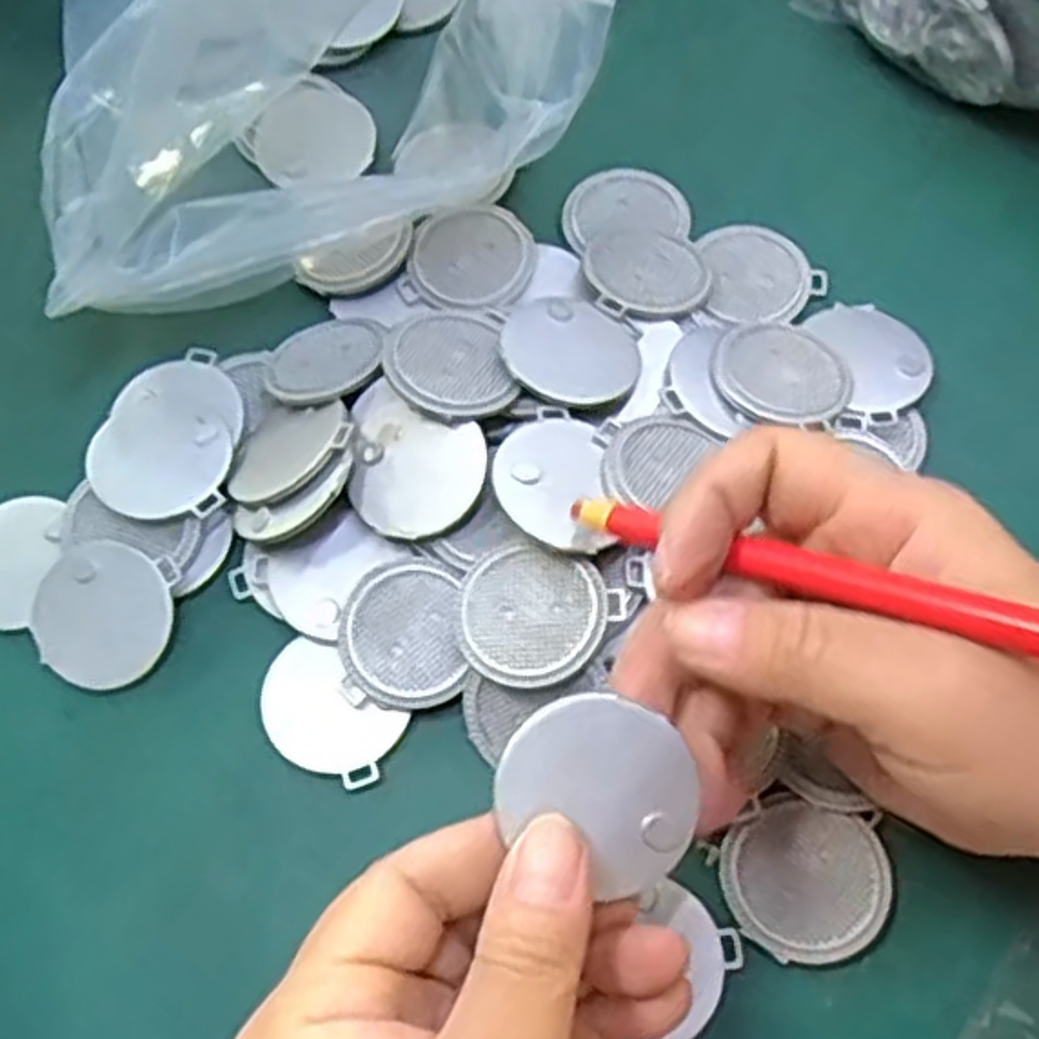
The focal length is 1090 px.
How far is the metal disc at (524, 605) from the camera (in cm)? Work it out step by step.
Opposite edges: (458, 611), (608, 611)
True size ≈ 3.9 cm
Apparent size = 608 − 458 = 150 px
Distance from the camera = focal length × true size / apparent size = 1090 × 3.9 / 150 = 28.3 cm
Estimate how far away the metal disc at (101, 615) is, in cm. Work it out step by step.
Opposite edges: (101, 540), (101, 692)
True size ≈ 4.3 cm
Apparent size = 692 − 540 = 152 px
Distance from the camera = focal length × true size / apparent size = 1090 × 4.3 / 152 = 30.8 cm
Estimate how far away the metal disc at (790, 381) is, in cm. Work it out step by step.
Opposite edges: (710, 374), (850, 375)
True size ≈ 4.1 cm
Apparent size = √((850 − 710)² + (375 − 374)²) = 140 px
Distance from the camera = focal length × true size / apparent size = 1090 × 4.1 / 140 = 31.9 cm
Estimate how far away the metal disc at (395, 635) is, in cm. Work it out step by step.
Opposite edges: (403, 559), (402, 710)
True size ≈ 4.1 cm
Apparent size = √((403 − 402)² + (710 − 559)²) = 151 px
Distance from the camera = focal length × true size / apparent size = 1090 × 4.1 / 151 = 29.6 cm
